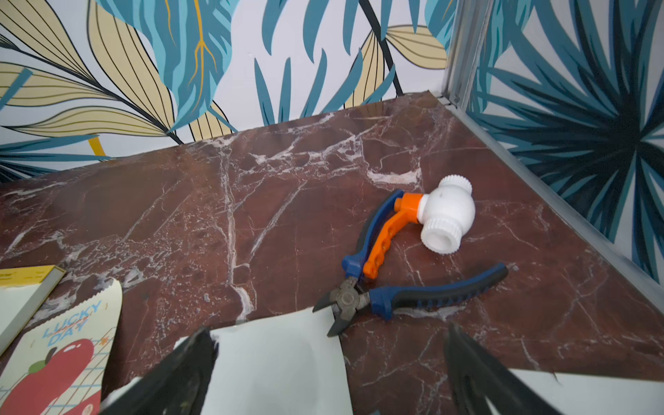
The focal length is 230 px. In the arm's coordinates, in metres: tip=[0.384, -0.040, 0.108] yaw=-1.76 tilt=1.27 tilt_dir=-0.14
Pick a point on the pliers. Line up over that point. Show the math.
Pliers: pixel (386, 298)
Spot straight below the gripper: (345, 385)
Gap right in the image ≈ 0.034 m
Gap up in the image ≈ 0.046 m
Image right, in the arm's axes = (cos(yaw), sin(yaw)) = (cos(-1.76), sin(-1.76)) = (-0.188, -0.982)
Image up, in the arm's axes = (-sin(yaw), cos(yaw)) = (0.982, -0.188)
Move = gap right × image right + gap up × image up = 0.034 × (-0.188, -0.982) + 0.046 × (0.982, -0.188) = (0.039, -0.042) m
New position = tip + move = (0.384, -0.040) + (0.039, -0.042) = (0.423, -0.082) m
Distance to move = √(0.039² + (-0.042)²) = 0.057 m
Lined up before the move (within 0.02 m)? 0.057 ≥ 0.02, so no
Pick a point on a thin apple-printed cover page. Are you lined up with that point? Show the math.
Thin apple-printed cover page: pixel (52, 376)
Spot straight below the gripper: (345, 385)
Gap right in the image ≈ -0.237 m
Gap up in the image ≈ 0.009 m
Image right, in the arm's axes = (cos(yaw), sin(yaw)) = (cos(-1.76), sin(-1.76)) = (-0.188, -0.982)
Image up, in the arm's axes = (-sin(yaw), cos(yaw)) = (0.982, -0.188)
Move = gap right × image right + gap up × image up = -0.237 × (-0.188, -0.982) + 0.009 × (0.982, -0.188) = (0.053, 0.231) m
New position = tip + move = (0.384, -0.040) + (0.053, 0.231) = (0.437, 0.191) m
Distance to move = √(0.053² + 0.231²) = 0.237 m
Lined up (within 0.02 m)? 0.237 ≥ 0.02, so no
